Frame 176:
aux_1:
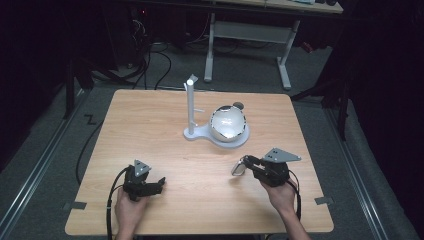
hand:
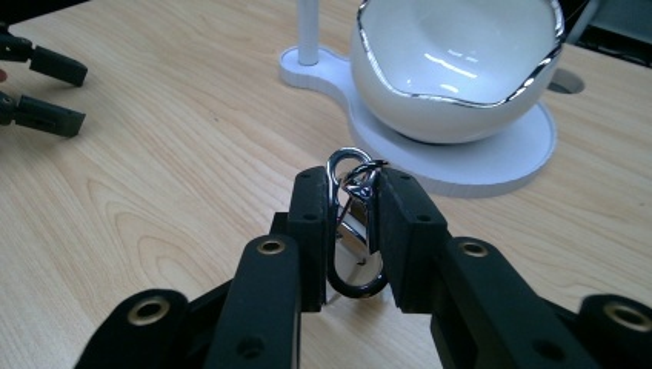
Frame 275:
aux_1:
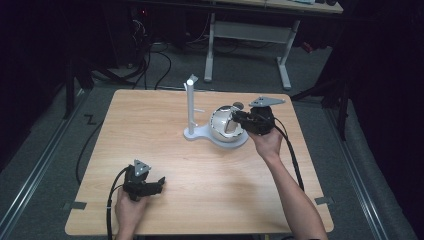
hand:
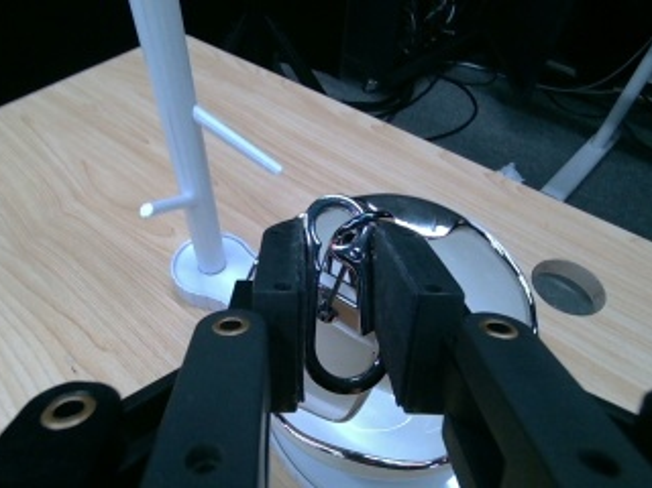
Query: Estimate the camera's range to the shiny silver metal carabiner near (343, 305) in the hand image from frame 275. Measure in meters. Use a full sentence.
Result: The camera sees the shiny silver metal carabiner near (343, 305) in the hand image from frame 275 at a depth of 0.110 m.
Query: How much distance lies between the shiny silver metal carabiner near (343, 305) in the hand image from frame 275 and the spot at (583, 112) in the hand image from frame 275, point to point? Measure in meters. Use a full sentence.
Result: In the real scene, the shiny silver metal carabiner near (343, 305) in the hand image from frame 275 and the spot at (583, 112) in the hand image from frame 275 are separated by 1.808 m, point to point.
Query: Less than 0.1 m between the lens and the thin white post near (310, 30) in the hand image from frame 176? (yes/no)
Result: no
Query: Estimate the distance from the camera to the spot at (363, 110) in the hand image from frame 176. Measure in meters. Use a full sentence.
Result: The spot at (363, 110) in the hand image from frame 176 has a depth from the camera of 0.281 m.
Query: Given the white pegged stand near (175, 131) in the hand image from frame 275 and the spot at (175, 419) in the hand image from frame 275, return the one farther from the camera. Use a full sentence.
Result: Between the spot at (175, 419) in the hand image from frame 275 and the white pegged stand near (175, 131) in the hand image from frame 275, the one that lies farther from the camera is the white pegged stand near (175, 131) in the hand image from frame 275.
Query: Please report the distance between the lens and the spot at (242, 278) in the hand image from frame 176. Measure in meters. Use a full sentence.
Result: The picture puts the spot at (242, 278) in the hand image from frame 176 at a depth of 0.062 m.
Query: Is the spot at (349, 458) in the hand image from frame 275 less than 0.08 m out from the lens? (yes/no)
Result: no
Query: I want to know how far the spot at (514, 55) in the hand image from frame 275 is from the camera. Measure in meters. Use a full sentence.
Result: The spot at (514, 55) in the hand image from frame 275 is at a depth of 1.456 m.
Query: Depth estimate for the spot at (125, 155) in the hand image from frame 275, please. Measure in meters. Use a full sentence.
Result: The spot at (125, 155) in the hand image from frame 275 appears at a camera distance of 0.406 m.
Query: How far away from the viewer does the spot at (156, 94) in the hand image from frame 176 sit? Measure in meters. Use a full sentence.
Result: From where the picture was taken, the spot at (156, 94) in the hand image from frame 176 is about 0.318 m away.
